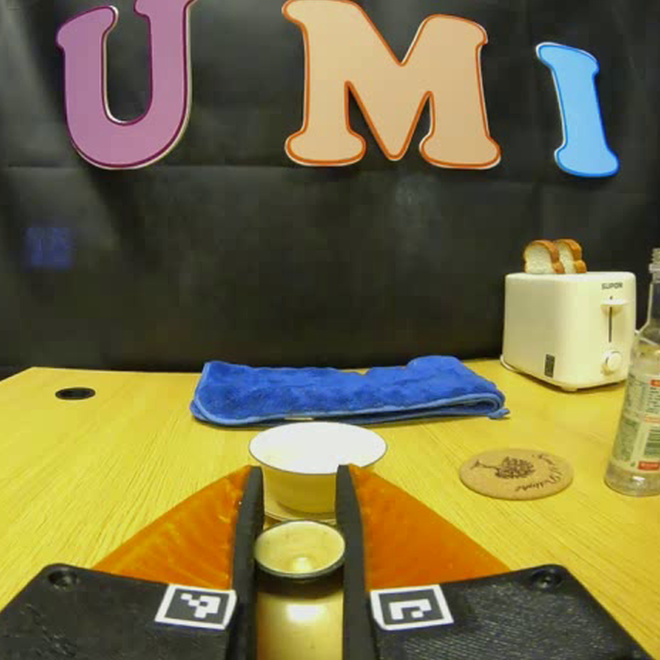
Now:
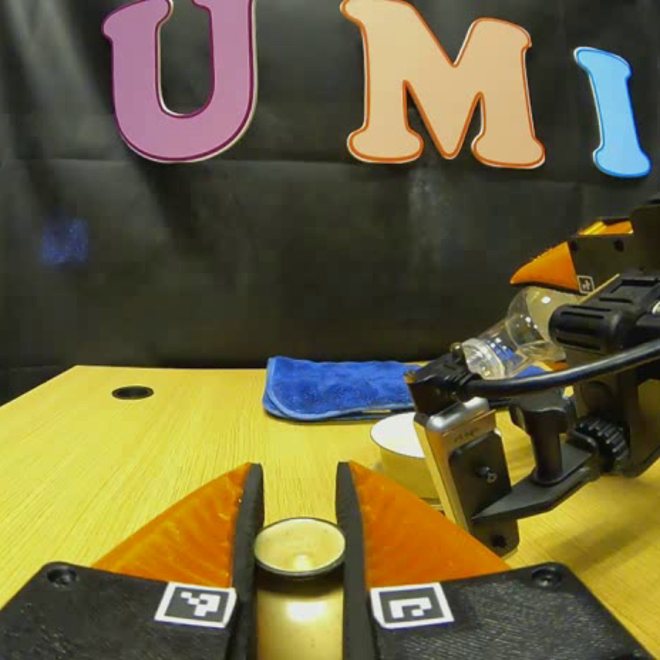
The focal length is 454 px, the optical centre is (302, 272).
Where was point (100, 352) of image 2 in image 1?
[54, 354]
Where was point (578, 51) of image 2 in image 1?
[540, 48]
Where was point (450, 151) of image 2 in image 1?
[395, 152]
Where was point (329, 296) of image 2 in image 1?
[272, 300]
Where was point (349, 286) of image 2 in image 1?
[291, 290]
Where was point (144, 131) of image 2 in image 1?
[90, 138]
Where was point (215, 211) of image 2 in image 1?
[158, 216]
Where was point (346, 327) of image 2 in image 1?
[290, 332]
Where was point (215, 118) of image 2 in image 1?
[154, 125]
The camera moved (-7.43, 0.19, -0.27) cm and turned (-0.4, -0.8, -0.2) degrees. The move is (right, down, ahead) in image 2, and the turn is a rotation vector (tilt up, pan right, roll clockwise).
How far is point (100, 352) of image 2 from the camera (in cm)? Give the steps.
Same point in image 1: (54, 354)
Lens distortion: too large to triangulate
Depth ≈ 65.2 cm
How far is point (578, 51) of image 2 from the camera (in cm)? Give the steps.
Same point in image 1: (540, 48)
Lens distortion: too large to triangulate
Depth ≈ 64.3 cm
